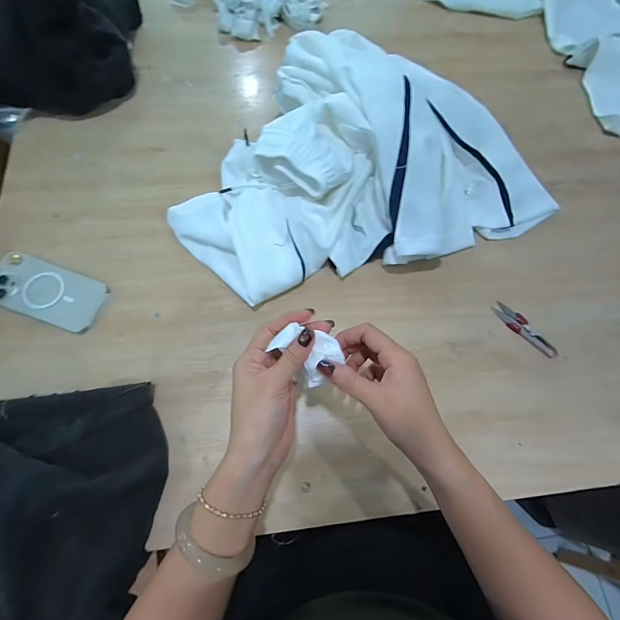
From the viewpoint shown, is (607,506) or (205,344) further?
(607,506)

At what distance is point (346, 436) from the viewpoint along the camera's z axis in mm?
425

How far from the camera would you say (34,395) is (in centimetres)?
42.0

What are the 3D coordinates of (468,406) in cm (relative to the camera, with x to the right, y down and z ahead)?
(21.4, 13.0, 44.8)

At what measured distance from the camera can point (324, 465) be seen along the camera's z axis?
1.356ft

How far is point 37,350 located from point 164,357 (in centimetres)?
16.1

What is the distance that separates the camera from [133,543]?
0.367m

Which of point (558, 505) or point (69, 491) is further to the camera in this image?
point (558, 505)

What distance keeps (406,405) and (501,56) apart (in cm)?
79.7

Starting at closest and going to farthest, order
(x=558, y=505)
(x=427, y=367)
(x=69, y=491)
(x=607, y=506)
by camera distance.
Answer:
1. (x=69, y=491)
2. (x=427, y=367)
3. (x=607, y=506)
4. (x=558, y=505)

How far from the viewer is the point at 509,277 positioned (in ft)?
1.660

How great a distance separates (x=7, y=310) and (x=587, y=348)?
81.3cm

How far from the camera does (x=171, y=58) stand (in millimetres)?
610

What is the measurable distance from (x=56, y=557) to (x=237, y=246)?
0.392 metres

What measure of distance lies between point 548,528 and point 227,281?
52.38 inches

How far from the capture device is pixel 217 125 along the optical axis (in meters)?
0.585

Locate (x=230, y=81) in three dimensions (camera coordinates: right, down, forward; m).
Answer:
(-0.146, -0.420, 0.609)

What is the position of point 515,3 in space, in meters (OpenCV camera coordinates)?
(0.418, -0.624, 0.672)

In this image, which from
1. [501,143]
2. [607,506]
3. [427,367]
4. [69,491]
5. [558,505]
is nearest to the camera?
[69,491]

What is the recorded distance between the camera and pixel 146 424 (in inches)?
16.18

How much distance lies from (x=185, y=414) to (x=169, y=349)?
9.3 cm

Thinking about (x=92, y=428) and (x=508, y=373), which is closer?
(x=92, y=428)

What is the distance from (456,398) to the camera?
44.9 cm
